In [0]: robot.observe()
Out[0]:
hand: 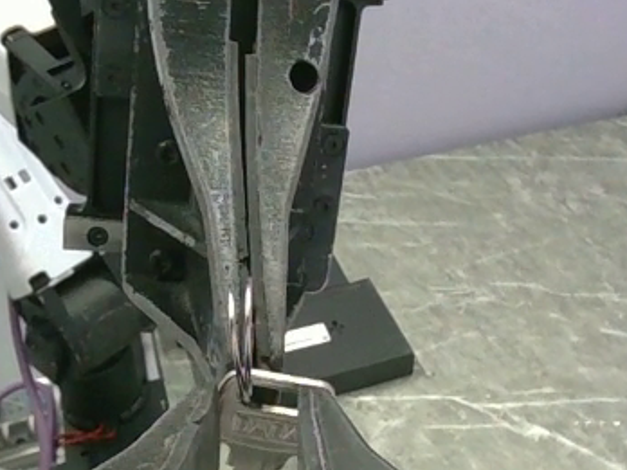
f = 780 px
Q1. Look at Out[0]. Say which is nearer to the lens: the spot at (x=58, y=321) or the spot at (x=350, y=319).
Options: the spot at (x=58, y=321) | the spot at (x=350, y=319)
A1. the spot at (x=58, y=321)

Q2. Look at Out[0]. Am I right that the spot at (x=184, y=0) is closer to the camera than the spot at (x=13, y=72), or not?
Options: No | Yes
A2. Yes

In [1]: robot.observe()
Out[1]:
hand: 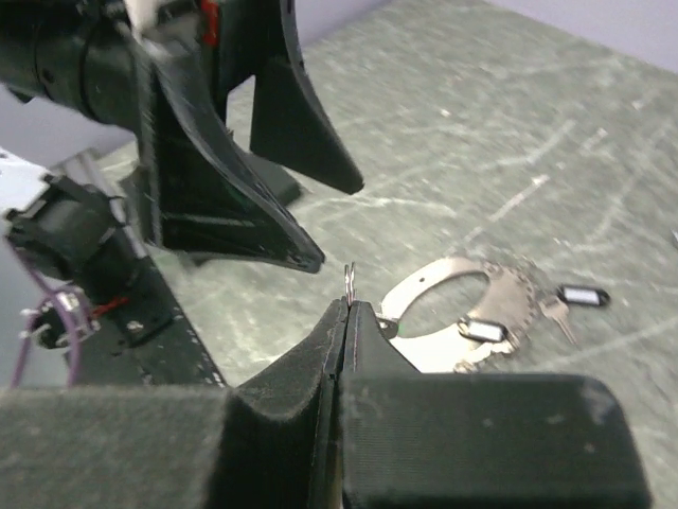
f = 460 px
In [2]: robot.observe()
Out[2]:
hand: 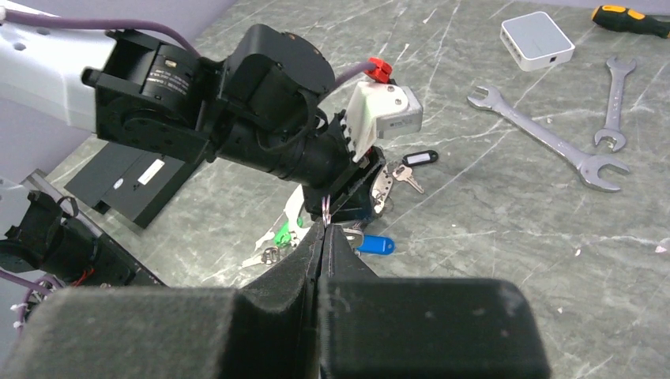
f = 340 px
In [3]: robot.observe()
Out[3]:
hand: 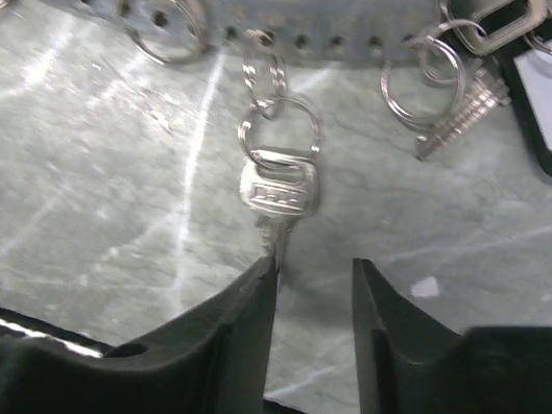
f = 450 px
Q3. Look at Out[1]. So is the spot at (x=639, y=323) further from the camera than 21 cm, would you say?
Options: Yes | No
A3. Yes

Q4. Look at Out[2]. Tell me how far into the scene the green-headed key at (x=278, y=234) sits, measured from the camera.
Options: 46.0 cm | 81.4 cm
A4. 46.0 cm

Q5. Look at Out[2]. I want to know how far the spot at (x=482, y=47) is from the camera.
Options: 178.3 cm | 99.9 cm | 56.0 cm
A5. 56.0 cm

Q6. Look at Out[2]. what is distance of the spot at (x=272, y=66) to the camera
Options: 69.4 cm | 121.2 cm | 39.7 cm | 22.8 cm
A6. 22.8 cm

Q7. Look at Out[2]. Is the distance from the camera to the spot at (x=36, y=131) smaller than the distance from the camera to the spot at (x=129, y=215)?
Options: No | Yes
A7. No

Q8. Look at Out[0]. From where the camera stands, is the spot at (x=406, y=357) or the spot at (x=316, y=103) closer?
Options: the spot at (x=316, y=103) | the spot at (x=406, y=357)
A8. the spot at (x=316, y=103)

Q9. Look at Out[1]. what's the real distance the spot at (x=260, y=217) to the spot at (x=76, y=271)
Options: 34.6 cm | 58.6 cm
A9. 34.6 cm

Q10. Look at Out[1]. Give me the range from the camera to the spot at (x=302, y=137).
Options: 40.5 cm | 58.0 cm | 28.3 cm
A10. 28.3 cm

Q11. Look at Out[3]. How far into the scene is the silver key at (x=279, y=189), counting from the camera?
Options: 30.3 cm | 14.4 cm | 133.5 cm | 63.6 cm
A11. 14.4 cm

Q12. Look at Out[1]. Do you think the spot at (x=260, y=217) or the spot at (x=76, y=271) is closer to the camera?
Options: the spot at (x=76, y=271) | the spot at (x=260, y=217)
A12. the spot at (x=260, y=217)

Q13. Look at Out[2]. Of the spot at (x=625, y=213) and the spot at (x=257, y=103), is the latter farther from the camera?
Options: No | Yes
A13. No

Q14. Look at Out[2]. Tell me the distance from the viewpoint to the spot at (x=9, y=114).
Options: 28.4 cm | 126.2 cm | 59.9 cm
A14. 59.9 cm

